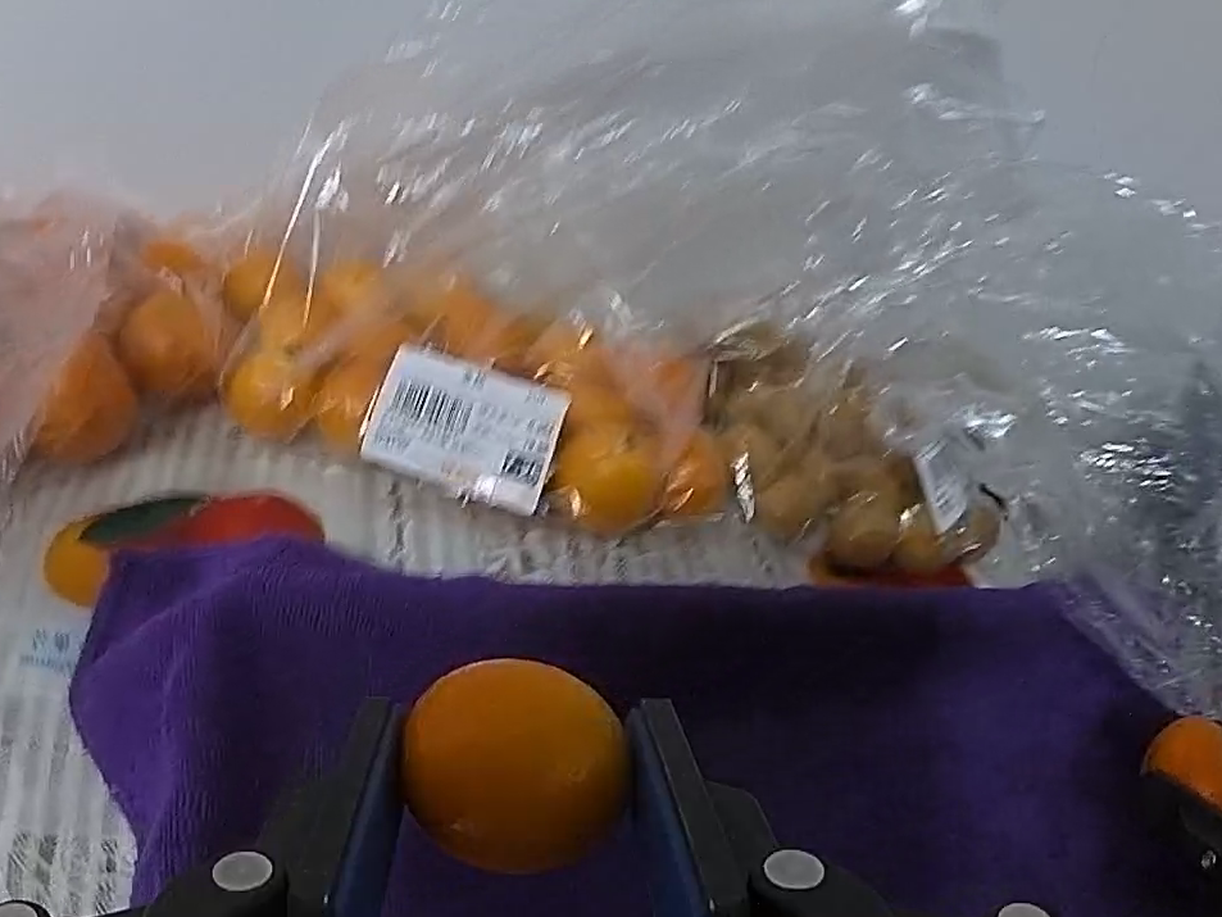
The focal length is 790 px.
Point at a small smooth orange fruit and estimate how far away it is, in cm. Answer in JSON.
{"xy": [516, 767], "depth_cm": 9.9}
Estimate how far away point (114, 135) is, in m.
0.243
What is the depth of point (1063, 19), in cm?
23.4
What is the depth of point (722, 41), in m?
0.233
